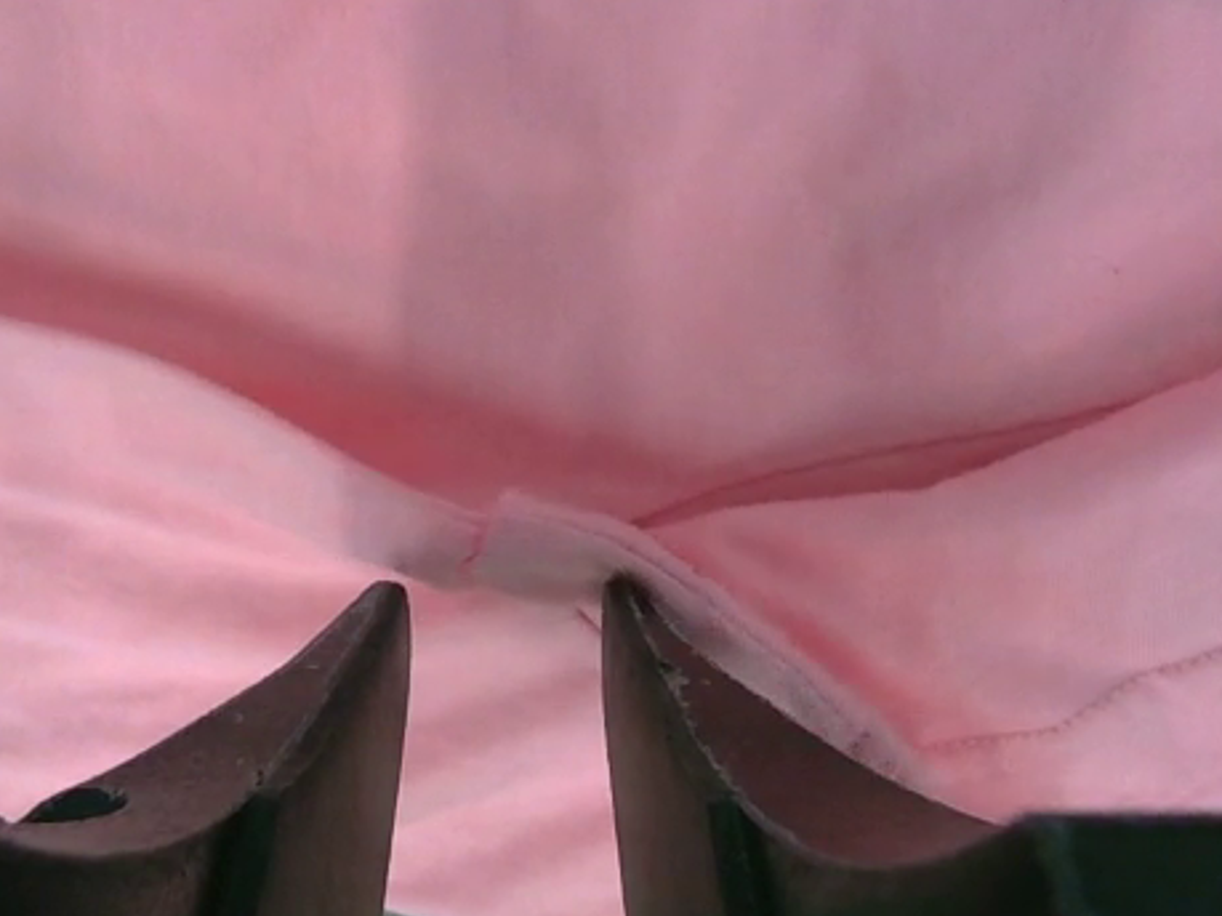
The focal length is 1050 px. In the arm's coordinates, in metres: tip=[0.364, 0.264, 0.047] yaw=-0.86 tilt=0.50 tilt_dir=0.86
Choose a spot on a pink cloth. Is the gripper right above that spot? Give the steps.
Pink cloth: pixel (219, 222)
Going straight down, the gripper lands at: (513, 551)
Error right in the picture ≈ -0.045 m
Error up in the picture ≈ 0.048 m
Picture right, in the arm's axes = (cos(yaw), sin(yaw)) = (cos(-0.86), sin(-0.86)) = (0.652, -0.758)
Picture up, in the arm's axes = (-sin(yaw), cos(yaw)) = (0.758, 0.652)
Move = error right * picture right + error up * picture up = -0.045 * (0.652, -0.758) + 0.048 * (0.758, 0.652) = (0.007, 0.065) m
New position = tip + move = (0.364, 0.264) + (0.007, 0.065) = (0.371, 0.329) m
Length of the move = sqrt(0.007^2 + 0.065^2) = 0.065 m
Lined up (within 0.02 m)? 0.065 >= 0.02, so no
